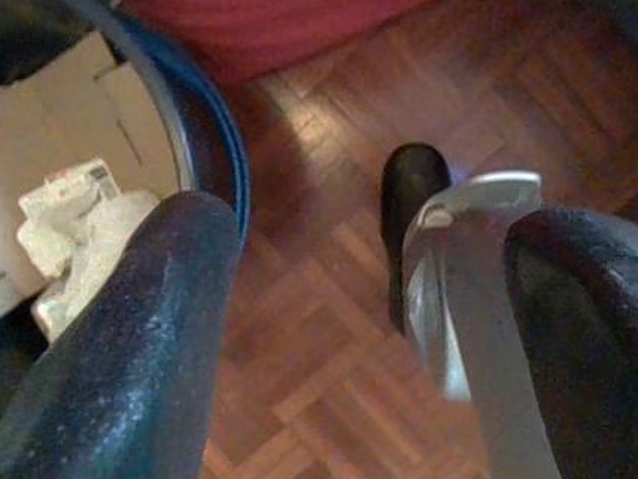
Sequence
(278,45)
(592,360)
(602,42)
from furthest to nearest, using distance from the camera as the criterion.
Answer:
1. (602,42)
2. (278,45)
3. (592,360)

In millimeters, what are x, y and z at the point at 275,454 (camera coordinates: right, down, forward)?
(-50, 239, 683)

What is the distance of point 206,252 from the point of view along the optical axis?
0.269 feet

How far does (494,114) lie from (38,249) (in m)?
0.450

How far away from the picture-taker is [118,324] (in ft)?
0.212

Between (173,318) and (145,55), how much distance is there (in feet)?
0.964

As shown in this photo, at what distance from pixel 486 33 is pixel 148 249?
59.0cm

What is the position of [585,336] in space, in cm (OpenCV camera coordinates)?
(3.4, 1.2, 7.6)

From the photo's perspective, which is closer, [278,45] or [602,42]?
[278,45]

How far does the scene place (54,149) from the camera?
51.1 centimetres

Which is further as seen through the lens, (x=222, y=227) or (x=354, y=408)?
(x=354, y=408)

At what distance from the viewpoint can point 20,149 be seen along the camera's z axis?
50.7 centimetres

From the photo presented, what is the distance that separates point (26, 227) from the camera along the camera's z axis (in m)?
0.506

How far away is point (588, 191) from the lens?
60.8cm

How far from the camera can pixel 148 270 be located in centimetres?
7.2

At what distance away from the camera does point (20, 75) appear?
503 millimetres

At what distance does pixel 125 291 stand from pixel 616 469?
60 millimetres
